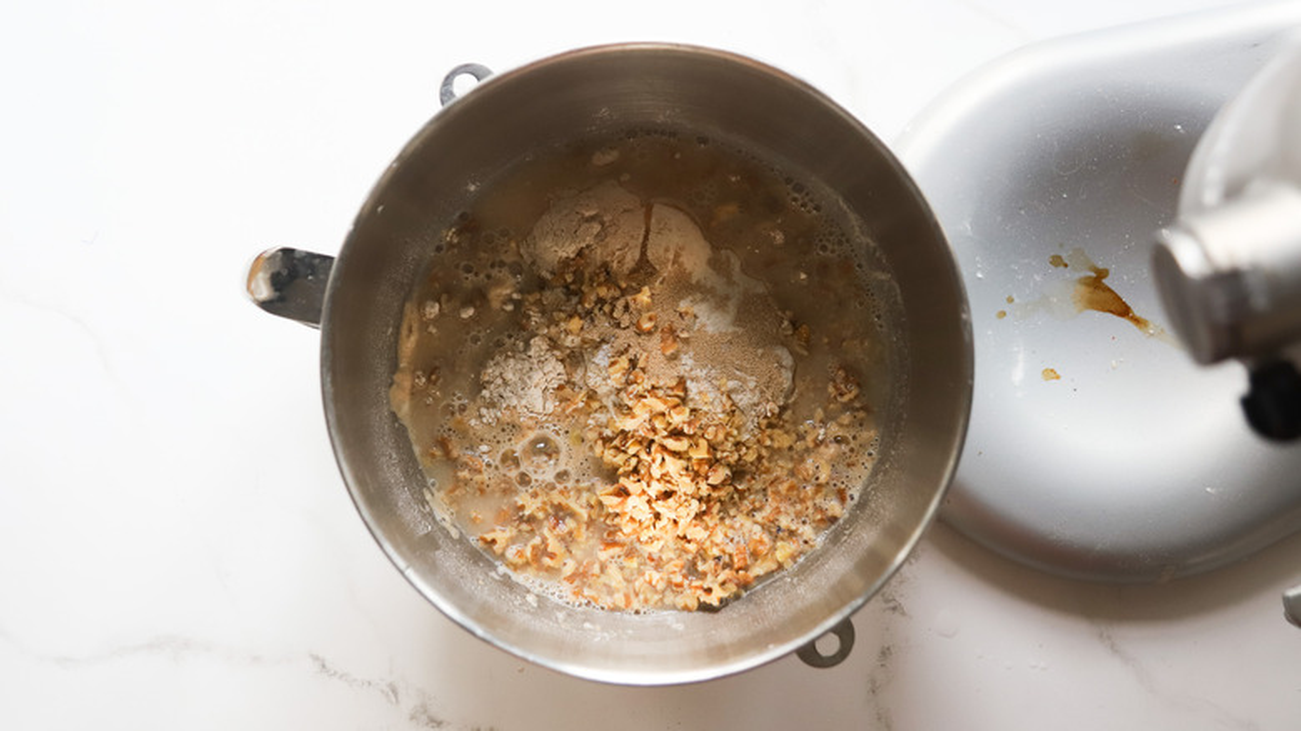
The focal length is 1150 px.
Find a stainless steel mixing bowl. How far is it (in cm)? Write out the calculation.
Position in the image: (576, 115)
Endpoints: (276, 251), (951, 466)
Apparent size = sqrt((951 - 276)^2 + (466 - 251)^2) = 708 px
Real size ≈ 25.7 cm
Distance from the camera = focal length * real size / apparent size = 1150 * 25.7 / 708 = 41.7 cm
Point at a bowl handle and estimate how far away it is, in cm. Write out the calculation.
Position in the image: (291, 284)
Endpoints: (249, 271), (324, 294)
Apparent size = sqrt((324 - 249)^2 + (294 - 271)^2) = 78 px
Real size ≈ 2.5 cm
Distance from the camera = focal length * real size / apparent size = 1150 * 2.5 / 78 = 36.9 cm
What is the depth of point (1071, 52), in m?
0.423
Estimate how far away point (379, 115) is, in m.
0.448
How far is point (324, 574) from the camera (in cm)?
44.3
